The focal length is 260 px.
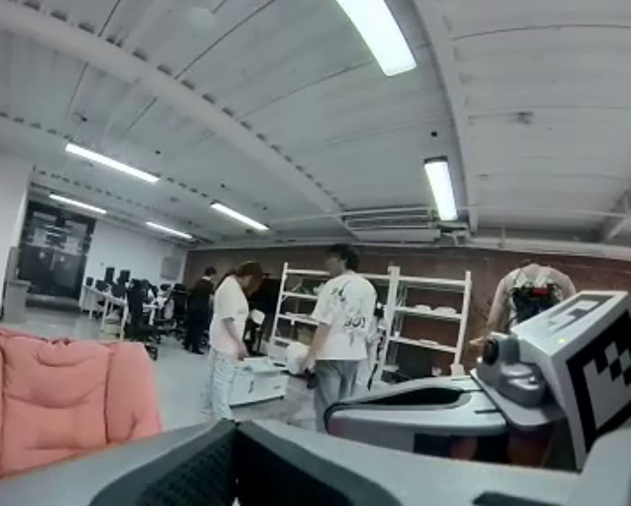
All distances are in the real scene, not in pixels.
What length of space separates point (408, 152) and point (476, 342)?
252.8 centimetres

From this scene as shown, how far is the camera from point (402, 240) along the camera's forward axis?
15.057ft

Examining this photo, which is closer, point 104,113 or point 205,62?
point 205,62

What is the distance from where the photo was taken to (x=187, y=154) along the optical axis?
3200 mm

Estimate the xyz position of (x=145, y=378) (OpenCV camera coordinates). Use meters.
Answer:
(-0.565, 0.426, 0.715)

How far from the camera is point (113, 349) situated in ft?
2.411

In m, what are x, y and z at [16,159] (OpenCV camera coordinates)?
(-4.399, -1.749, 2.448)

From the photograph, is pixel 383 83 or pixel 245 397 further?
pixel 245 397

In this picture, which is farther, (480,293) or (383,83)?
(480,293)

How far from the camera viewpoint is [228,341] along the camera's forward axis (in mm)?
2030

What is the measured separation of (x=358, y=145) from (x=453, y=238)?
212.6cm

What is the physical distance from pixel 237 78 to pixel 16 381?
248.8 centimetres

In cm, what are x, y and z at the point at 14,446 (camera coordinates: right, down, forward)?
(-80.4, 53.2, 30.6)

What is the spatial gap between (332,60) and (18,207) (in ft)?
15.335

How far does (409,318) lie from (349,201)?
1.984 m

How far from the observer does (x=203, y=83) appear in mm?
2059

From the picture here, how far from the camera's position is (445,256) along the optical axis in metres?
4.255

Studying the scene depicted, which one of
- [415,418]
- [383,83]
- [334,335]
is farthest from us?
[383,83]

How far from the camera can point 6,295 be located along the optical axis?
237.2 cm

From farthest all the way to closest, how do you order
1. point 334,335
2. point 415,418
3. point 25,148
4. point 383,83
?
1. point 25,148
2. point 383,83
3. point 334,335
4. point 415,418

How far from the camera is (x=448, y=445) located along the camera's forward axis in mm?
125

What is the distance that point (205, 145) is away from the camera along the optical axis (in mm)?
3019

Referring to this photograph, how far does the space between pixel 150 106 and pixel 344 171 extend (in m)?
2.361
